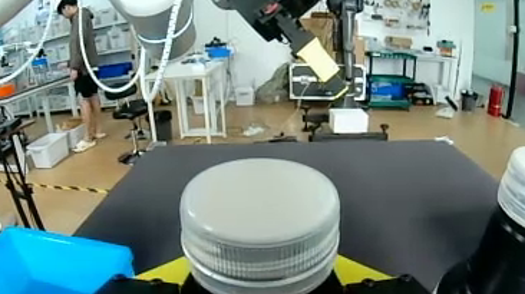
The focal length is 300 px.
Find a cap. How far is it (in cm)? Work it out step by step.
Position in the image: (258, 217)
Opposite edges: (182, 231), (339, 231)
Size in pixels = 339 − 182 = 157 px
Real size ≈ 4.3 cm
Depth = focal length × real size / size in pixels = 300 × 4.3 / 157 = 8.2 cm
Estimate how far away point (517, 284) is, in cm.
7.9
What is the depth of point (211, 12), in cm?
394.0
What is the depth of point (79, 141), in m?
2.623
